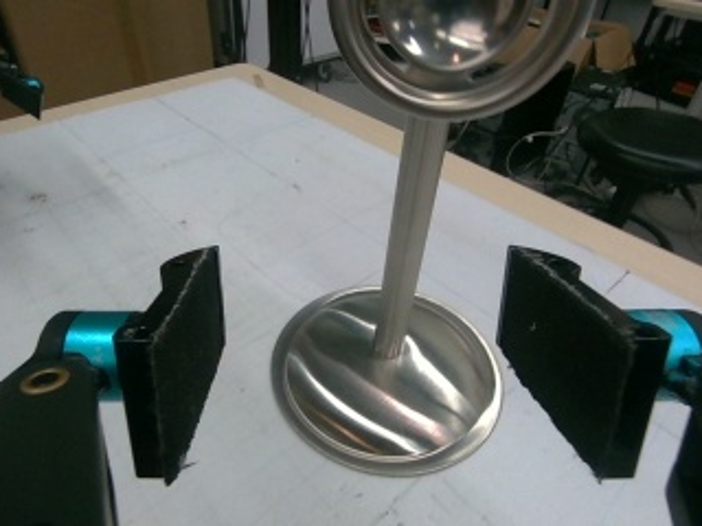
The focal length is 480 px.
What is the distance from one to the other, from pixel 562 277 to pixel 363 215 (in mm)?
359

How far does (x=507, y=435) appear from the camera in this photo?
0.932 ft

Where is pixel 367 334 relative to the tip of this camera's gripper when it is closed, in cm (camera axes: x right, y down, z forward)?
(1.1, 4.1, 20.9)

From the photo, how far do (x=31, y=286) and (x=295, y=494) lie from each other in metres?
0.263

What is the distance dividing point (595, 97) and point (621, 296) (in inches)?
58.82

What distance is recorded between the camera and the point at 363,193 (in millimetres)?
473

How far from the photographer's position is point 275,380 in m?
0.297

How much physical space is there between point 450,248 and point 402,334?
0.138 meters

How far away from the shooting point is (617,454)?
0.243 ft

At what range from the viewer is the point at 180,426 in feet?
0.240

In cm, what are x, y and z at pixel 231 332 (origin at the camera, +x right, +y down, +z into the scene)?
(-8.4, 4.8, 32.7)

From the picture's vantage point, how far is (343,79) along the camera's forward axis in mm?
2567

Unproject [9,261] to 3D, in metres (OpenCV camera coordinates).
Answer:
(-0.281, -0.001, 0.369)

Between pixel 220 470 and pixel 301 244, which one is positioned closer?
pixel 220 470

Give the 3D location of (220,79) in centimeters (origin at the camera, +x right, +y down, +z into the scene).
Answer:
(-19.7, -27.6, 70.3)

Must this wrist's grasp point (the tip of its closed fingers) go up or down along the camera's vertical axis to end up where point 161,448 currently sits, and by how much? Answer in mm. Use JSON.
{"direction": "down", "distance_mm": 20}

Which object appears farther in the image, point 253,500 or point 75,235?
point 75,235

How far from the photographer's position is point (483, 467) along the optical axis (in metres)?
0.268

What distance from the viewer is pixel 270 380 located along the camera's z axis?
29.8 centimetres

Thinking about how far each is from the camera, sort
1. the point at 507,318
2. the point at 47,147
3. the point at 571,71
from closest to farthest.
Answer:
the point at 507,318 < the point at 47,147 < the point at 571,71

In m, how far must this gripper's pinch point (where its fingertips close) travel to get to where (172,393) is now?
0.052

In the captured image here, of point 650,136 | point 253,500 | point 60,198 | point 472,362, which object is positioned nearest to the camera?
point 253,500

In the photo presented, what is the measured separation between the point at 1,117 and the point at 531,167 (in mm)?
1924

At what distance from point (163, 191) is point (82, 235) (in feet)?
0.298

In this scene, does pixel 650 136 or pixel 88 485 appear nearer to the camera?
pixel 88 485

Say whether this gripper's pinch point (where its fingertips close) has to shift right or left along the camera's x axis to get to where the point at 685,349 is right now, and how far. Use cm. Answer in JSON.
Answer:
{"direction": "right", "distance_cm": 5.0}

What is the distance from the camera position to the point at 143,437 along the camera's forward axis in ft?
0.218
